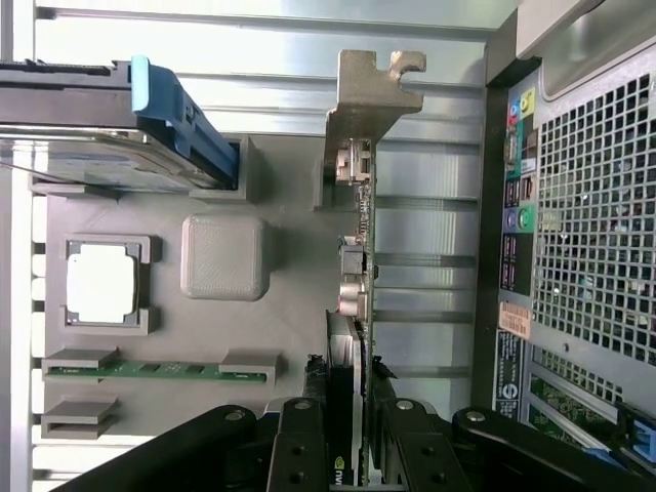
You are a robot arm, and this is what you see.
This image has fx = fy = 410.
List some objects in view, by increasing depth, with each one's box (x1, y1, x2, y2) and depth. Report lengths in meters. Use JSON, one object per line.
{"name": "hard drive", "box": [0, 56, 239, 193], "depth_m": 0.122}
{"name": "green RAM stick", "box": [47, 360, 266, 382], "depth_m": 0.255}

